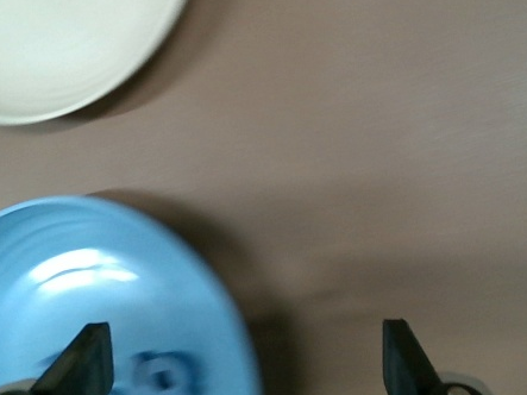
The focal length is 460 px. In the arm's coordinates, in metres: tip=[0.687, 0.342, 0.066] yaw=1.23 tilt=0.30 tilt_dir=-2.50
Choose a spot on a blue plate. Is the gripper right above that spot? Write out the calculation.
Blue plate: at (55, 264)
Going straight down, the gripper lands at: (290, 284)
Error right in the image ≈ -0.129 m
Error up in the image ≈ 0.008 m
Image right, in the arm's axes = (cos(yaw), sin(yaw)) = (cos(1.23), sin(1.23)) = (0.334, 0.942)
Image up, in the arm's axes = (-sin(yaw), cos(yaw)) = (-0.942, 0.334)
Move = error right · image right + error up · image up = -0.129 · (0.334, 0.942) + 0.008 · (-0.942, 0.334) = (-0.051, -0.119) m
Target = tip + move = (0.687, 0.342) + (-0.051, -0.119) = (0.636, 0.223) m
Distance to move = √((-0.051)² + (-0.119)²) = 0.129 m
Lined up (within 0.02 m)? 0.129 ≥ 0.02, so no
